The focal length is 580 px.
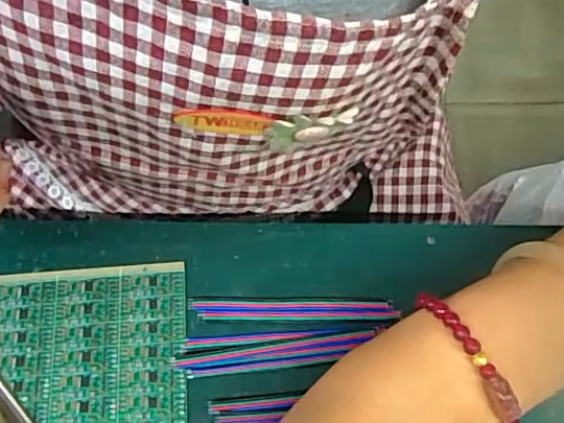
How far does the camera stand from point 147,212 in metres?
0.392

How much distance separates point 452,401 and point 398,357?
0.079 feet

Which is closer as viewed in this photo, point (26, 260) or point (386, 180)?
point (26, 260)

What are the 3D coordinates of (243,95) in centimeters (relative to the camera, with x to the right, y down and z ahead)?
(-1.5, -4.3, 23.1)

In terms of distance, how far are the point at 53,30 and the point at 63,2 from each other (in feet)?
0.044

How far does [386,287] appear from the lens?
0.288 metres

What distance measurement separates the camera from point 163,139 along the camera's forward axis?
0.273 metres

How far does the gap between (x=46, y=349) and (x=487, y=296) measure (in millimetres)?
204

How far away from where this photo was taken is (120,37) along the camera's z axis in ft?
0.714

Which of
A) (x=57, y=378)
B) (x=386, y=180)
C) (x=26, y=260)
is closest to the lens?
(x=57, y=378)

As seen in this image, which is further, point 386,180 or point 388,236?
point 386,180

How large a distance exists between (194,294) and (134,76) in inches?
4.34

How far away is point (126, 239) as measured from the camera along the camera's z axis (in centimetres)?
30.3

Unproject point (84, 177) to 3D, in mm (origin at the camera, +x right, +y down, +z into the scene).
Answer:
(-131, -21, 389)

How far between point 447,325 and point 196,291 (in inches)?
5.09

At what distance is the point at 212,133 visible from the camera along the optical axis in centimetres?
26.2

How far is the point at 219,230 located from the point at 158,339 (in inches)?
2.55

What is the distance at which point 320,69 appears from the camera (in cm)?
22.2

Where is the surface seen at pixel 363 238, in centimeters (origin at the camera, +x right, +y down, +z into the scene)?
(4.2, 1.5, 30.2)

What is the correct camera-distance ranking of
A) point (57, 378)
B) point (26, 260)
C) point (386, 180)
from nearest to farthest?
1. point (57, 378)
2. point (26, 260)
3. point (386, 180)

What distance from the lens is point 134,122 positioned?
26.9cm

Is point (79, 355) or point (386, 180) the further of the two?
point (386, 180)

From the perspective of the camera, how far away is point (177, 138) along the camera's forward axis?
0.270 meters
